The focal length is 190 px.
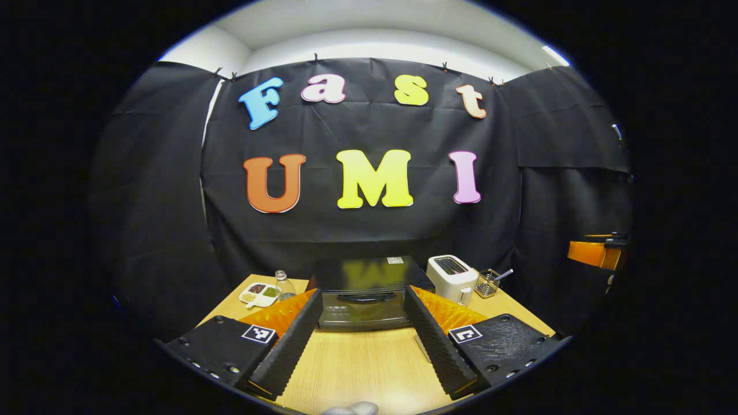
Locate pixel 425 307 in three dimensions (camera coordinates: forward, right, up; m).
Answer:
(0.104, 0.039, -0.072)

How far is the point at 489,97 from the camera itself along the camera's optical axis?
0.676 meters

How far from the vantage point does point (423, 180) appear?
0.807 metres

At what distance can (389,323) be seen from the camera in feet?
1.334

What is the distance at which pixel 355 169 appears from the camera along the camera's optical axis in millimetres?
774

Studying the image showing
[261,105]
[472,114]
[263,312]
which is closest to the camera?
[263,312]

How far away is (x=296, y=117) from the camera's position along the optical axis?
2.309 ft

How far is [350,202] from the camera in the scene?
0.787m

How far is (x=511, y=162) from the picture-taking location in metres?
0.744

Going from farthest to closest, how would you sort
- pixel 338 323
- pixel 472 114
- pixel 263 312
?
pixel 472 114 → pixel 338 323 → pixel 263 312

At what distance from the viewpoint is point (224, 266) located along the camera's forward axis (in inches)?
28.25

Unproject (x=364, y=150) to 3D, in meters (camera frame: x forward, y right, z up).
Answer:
(0.771, -0.008, 0.309)

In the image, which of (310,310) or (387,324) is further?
(387,324)

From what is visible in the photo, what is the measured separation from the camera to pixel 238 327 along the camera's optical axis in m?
0.060

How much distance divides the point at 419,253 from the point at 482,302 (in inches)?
15.61

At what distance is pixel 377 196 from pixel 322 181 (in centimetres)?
24.9

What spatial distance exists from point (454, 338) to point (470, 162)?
933 millimetres

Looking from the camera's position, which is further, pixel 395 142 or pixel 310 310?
pixel 395 142

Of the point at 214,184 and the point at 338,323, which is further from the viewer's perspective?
the point at 214,184

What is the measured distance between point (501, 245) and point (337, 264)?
886mm

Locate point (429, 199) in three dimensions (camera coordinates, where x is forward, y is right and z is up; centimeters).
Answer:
(80.2, 28.6, 6.5)

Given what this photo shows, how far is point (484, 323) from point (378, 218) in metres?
0.734

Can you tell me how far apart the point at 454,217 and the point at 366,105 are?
738mm
